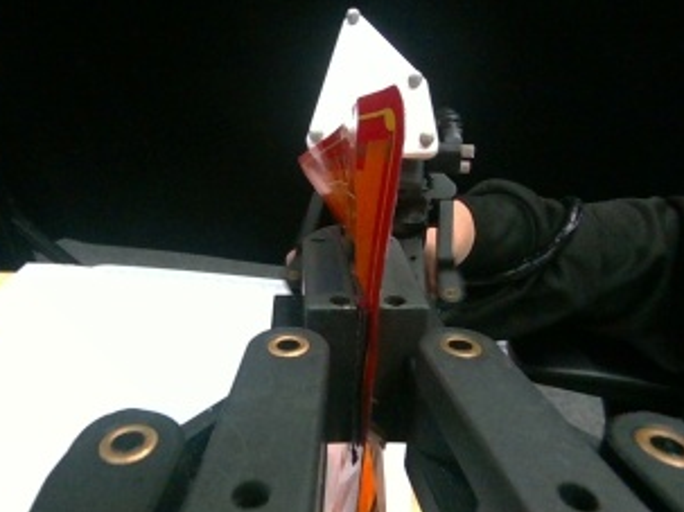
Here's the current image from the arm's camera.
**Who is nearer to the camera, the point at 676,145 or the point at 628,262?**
the point at 628,262

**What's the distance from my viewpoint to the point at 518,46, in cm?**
118.4 cm

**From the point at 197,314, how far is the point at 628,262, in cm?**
41.9 cm

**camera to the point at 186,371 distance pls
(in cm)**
47.0 cm

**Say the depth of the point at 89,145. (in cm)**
134.5 cm

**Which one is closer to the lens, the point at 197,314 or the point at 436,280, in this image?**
the point at 436,280

